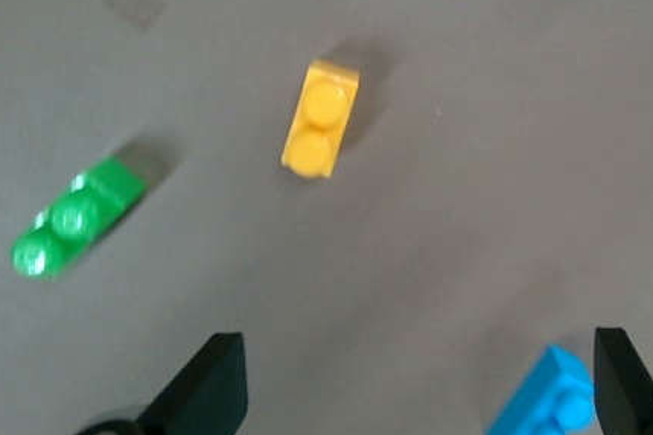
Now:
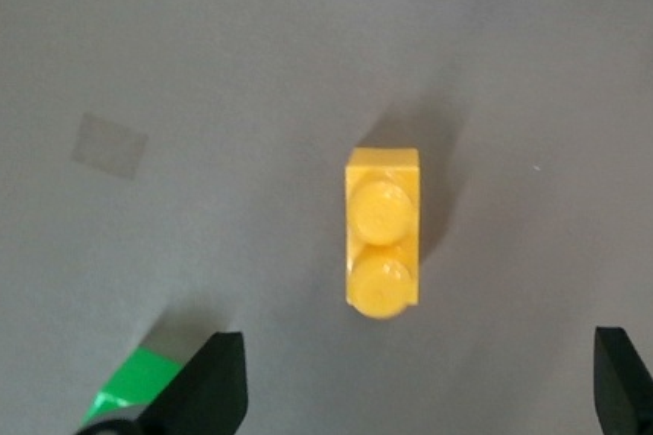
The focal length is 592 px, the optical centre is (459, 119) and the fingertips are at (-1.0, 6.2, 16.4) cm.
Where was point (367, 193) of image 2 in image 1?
[319, 89]
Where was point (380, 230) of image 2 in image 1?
[321, 115]
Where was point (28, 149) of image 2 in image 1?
out of view
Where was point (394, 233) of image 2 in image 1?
[330, 121]
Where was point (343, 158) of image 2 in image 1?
[305, 64]
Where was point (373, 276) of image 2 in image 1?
[306, 146]
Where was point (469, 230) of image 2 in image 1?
[379, 141]
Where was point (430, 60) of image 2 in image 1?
[387, 14]
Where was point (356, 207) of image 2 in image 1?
[309, 96]
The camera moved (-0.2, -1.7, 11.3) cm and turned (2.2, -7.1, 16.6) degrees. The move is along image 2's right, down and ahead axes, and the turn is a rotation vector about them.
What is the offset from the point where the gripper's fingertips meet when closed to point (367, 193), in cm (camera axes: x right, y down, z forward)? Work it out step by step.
In image 1: (319, 89)
Lens distortion: small
Corrected for the turn = (319, 89) rotated by (-2.2, 7.1, -16.6) degrees = (394, 142)
Disparity in y = 142 - 193 = -51 px
Pixels from centre = 142 - 119 = 23 px
Depth = (focal length * move down - pixels from centre * move ahead) / disparity = (592 * (-1.7) - 23 * 11.3) / (-51) = (-1006.4 - 259.9) / (-51) = -1266.3 / (-51) = 24.8 cm
Right of the camera = (x - centre x) * depth / focal length = (367 - 459) * 24.8 / 592 = -3.9 cm
Down from the camera = (y - centre y) * depth / focal length = (193 - 119) * 24.8 / 592 = 3.1 cm
Offset = (right, down, depth) - fingertips = (-3.9, 3.1, 24.8) - (-1.0, 6.2, 16.4) = (-2.9, -3.1, 8.4) cm
Between the fingers? no
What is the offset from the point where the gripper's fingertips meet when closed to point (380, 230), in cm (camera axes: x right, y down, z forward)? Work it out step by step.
In image 1: (321, 115)
Lens distortion: small
Corrected for the turn = (321, 115) rotated by (-2.2, 7.1, -16.6) degrees = (403, 166)
Disparity in y = 166 - 230 = -64 px
Pixels from centre = 166 - 119 = 47 px
Depth = (focal length * move down - pixels from centre * move ahead) / disparity = (592 * (-1.7) - 47 * 11.3) / (-64) = (-1006.4 - 531.1) / (-64) = -1537.5 / (-64) = 24.0 cm
Right of the camera = (x - centre x) * depth / focal length = (380 - 459) * 24.0 / 592 = -3.2 cm
Down from the camera = (y - centre y) * depth / focal length = (230 - 119) * 24.0 / 592 = 4.5 cm
Offset = (right, down, depth) - fingertips = (-3.2, 4.5, 24.0) - (-1.0, 6.2, 16.4) = (-2.2, -1.7, 7.6) cm
Between the fingers? no
